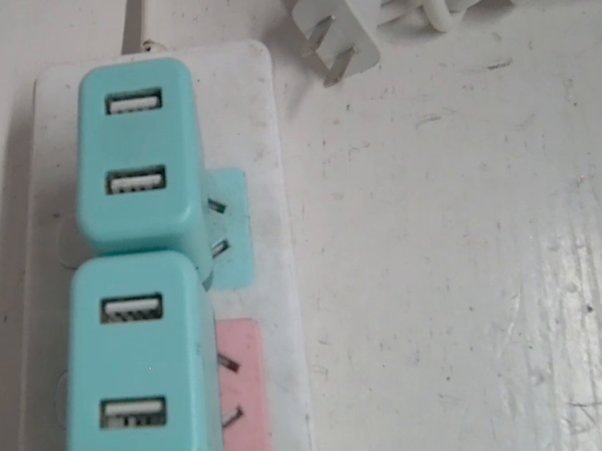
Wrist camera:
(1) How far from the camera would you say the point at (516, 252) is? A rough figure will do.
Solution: The depth is 19 cm.
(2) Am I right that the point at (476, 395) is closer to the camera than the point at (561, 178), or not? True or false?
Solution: true
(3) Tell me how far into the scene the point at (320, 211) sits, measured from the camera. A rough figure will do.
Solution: The depth is 19 cm.
